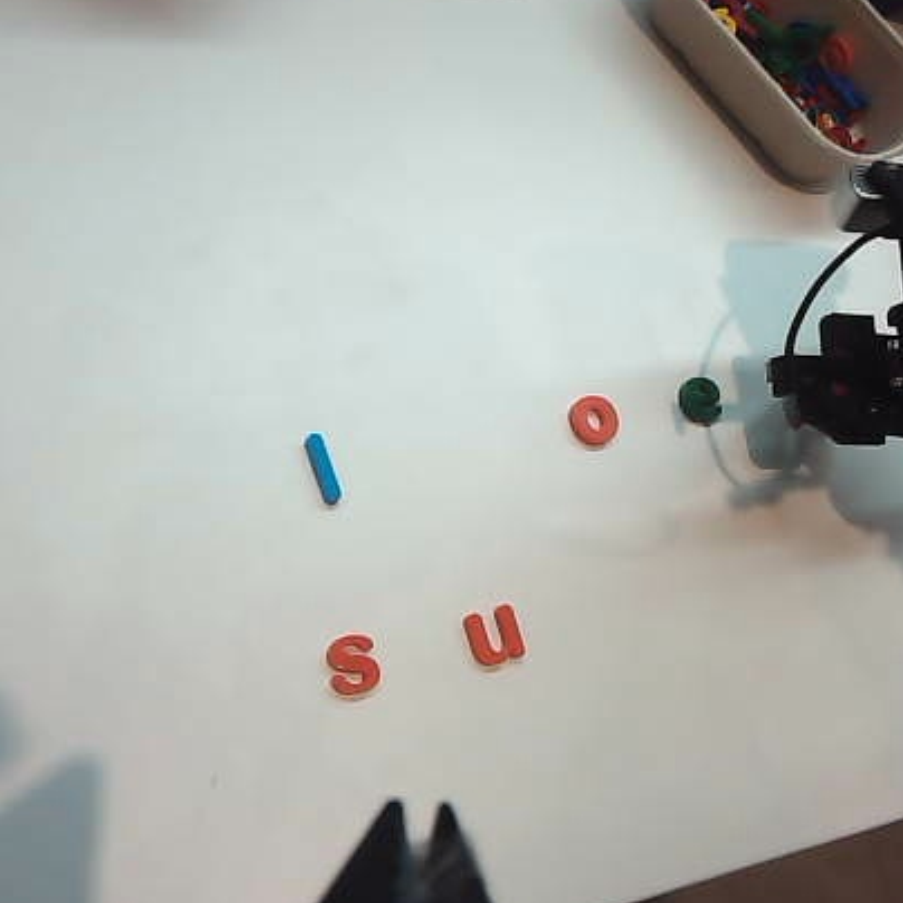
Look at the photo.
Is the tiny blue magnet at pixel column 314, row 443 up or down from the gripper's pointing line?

down

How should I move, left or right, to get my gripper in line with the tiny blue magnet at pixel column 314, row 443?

left

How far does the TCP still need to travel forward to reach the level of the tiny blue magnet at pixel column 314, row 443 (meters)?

around 0.317 metres

